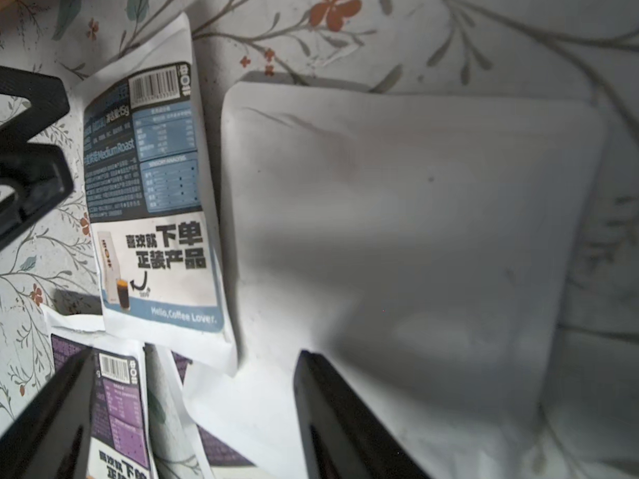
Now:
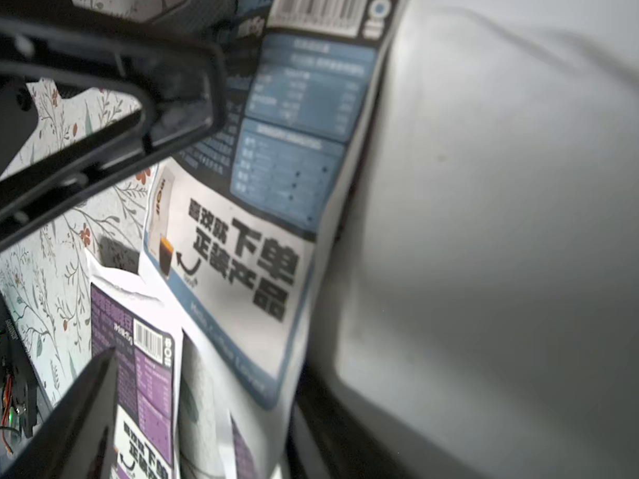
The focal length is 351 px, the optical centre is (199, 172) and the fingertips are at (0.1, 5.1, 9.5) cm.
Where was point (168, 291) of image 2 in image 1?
[130, 317]
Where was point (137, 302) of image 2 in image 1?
[101, 338]
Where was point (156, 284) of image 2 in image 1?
[117, 318]
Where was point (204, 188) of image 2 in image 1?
[131, 222]
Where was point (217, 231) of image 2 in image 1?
[149, 243]
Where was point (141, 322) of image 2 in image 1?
[106, 353]
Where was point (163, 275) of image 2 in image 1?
[124, 308]
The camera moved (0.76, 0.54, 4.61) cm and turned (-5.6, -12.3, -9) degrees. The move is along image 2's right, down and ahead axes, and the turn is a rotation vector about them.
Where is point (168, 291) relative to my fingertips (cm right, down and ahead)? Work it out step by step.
Match in image 1: (130, 317)
Lens distortion: small, but non-square pixels can throw off triangulation
Depth ≈ 12.2 cm
Right of the camera ≈ -1.1 cm
Down from the camera ≈ 3.8 cm
Offset = (right, down, depth) − fingertips = (-1.1, 3.8, 12.2) − (0.1, 5.1, 9.5) = (-1.2, -1.3, 2.7) cm
Is that point where the fingertips would close? no
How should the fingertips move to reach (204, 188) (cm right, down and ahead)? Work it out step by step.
Match in image 1: (131, 222)
Lens distortion: small, but non-square pixels can throw off triangulation
Depth ≈ 10.7 cm
Right of the camera = (x − centre x) × depth / focal length = (204 − 199) × 10.7 / 351 = 0.2 cm
Down from the camera = (y − centre y) × depth / focal length = (188 − 172) × 10.7 / 351 = 0.5 cm
Offset = (right, down, depth) − fingertips = (0.2, 0.5, 10.7) − (0.1, 5.1, 9.5) = (0.1, -4.6, 1.2) cm
Is that point where the fingertips would close? no
